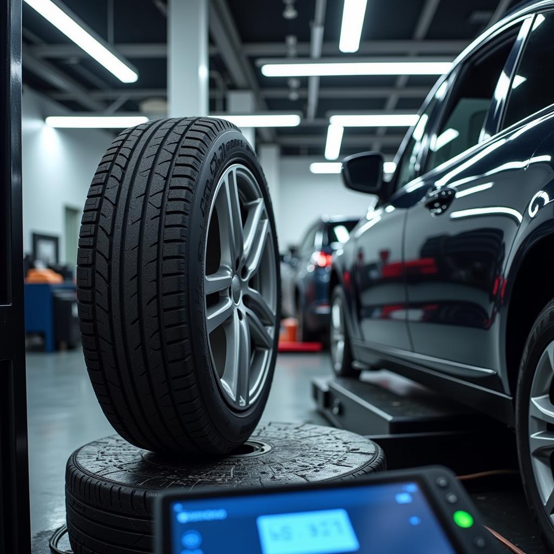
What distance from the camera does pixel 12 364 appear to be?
1289mm

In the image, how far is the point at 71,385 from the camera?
5.02 m

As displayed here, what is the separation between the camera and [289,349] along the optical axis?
23.9ft

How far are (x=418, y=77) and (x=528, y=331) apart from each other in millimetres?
12626

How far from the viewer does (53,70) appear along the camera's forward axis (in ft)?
41.9

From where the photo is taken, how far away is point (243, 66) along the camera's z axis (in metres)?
12.5

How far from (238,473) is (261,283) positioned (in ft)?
2.77

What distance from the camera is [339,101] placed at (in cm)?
1529

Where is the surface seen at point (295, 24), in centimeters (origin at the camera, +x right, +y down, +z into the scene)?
(31, -428, 1082)

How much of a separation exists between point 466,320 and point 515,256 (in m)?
0.40

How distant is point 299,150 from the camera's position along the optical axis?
20.2 metres

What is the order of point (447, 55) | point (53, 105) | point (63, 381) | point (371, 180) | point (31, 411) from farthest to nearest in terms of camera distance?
point (53, 105)
point (447, 55)
point (63, 381)
point (31, 411)
point (371, 180)

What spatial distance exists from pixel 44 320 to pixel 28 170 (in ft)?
20.8

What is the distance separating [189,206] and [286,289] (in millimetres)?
7816

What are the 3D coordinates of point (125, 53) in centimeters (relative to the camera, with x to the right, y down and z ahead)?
(-284, -421, 1203)

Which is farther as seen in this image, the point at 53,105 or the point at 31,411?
the point at 53,105

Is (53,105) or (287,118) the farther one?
(53,105)

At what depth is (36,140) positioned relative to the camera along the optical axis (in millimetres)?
13656

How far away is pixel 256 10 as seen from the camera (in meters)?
10.3

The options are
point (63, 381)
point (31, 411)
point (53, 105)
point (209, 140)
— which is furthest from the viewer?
point (53, 105)

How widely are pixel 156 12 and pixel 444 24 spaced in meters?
4.83

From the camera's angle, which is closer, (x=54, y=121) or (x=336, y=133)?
(x=54, y=121)

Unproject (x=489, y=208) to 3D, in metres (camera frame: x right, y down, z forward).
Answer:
(0.58, -0.19, 1.74)
